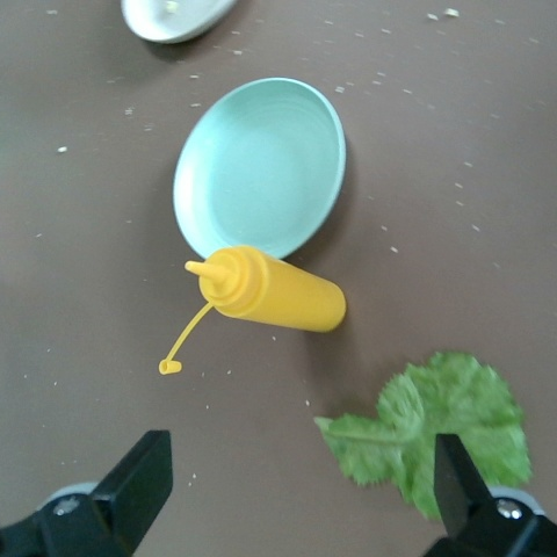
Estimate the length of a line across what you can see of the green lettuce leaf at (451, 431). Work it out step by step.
True size ≈ 14.2 cm
Edges: (357, 484), (512, 398)
Size in the image = √((512 - 357)² + (484 - 398)²) = 177 px
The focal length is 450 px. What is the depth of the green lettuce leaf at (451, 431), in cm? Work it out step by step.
Depth = focal length × true size / size in the image = 450 × 14.2 / 177 = 36.1 cm
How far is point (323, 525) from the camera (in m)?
0.380
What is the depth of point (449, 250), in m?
0.376
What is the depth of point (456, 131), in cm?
39.1
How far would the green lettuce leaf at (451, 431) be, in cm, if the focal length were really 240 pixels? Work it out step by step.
Depth = focal length × true size / size in the image = 240 × 14.2 / 177 = 19.3 cm
